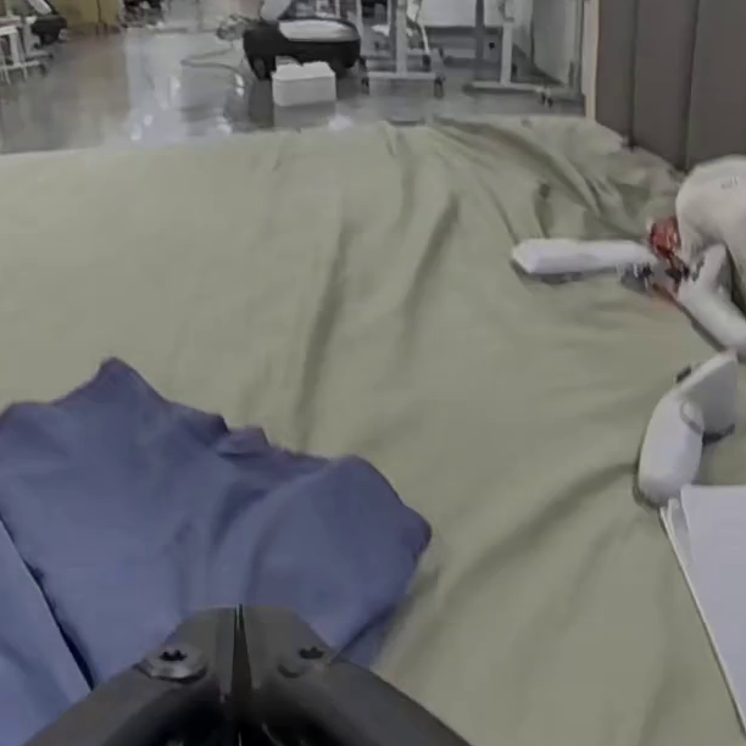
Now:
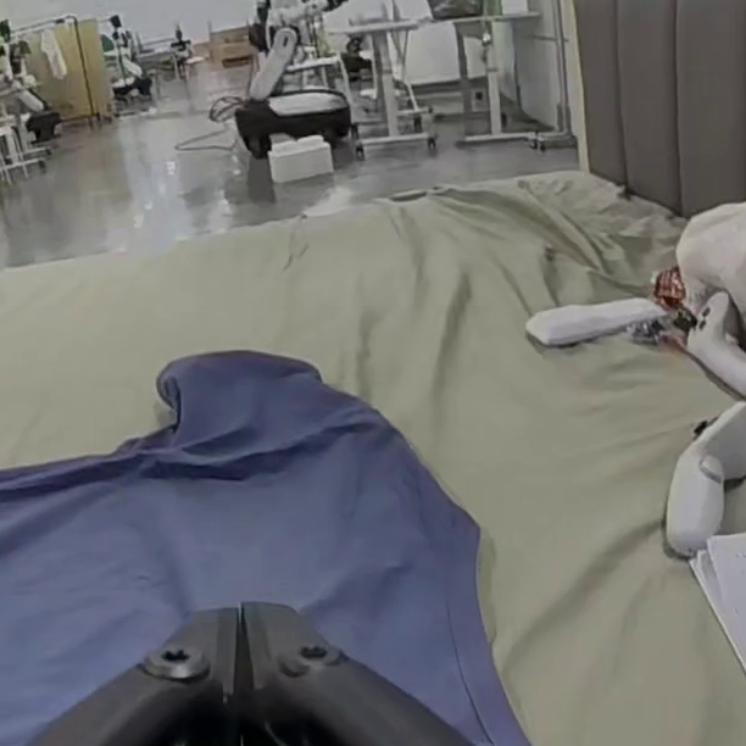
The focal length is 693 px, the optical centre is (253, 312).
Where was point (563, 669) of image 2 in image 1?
[516, 604]
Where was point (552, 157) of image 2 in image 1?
[559, 110]
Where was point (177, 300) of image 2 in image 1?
[157, 197]
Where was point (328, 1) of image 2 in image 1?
out of view
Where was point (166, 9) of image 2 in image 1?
out of view
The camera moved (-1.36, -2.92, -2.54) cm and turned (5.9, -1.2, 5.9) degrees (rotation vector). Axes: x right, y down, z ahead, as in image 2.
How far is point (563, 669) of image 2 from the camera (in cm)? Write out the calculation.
Same point in image 1: (516, 604)
Lens distortion: too large to triangulate
Depth ≈ 32.1 cm
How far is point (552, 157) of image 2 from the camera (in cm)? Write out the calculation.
Same point in image 1: (559, 110)
Lens distortion: too large to triangulate
Depth ≈ 322.2 cm
